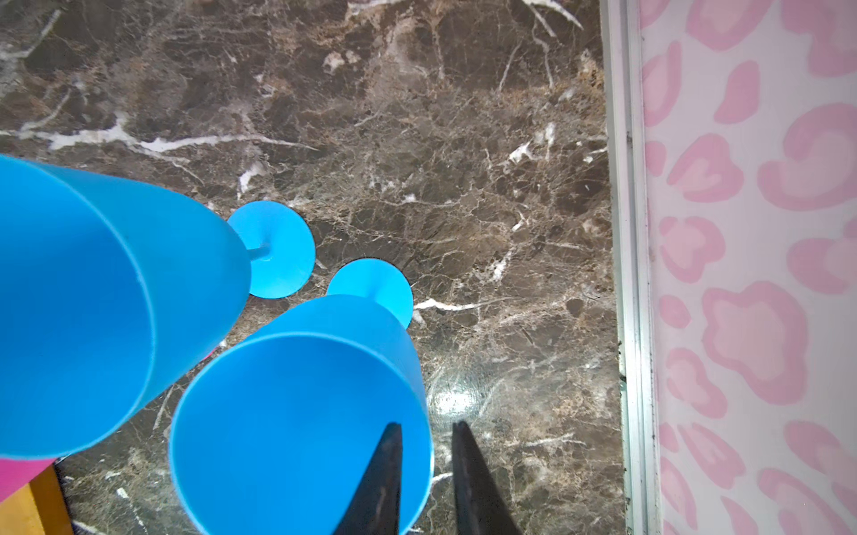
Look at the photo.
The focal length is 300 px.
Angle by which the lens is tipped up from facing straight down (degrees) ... 10
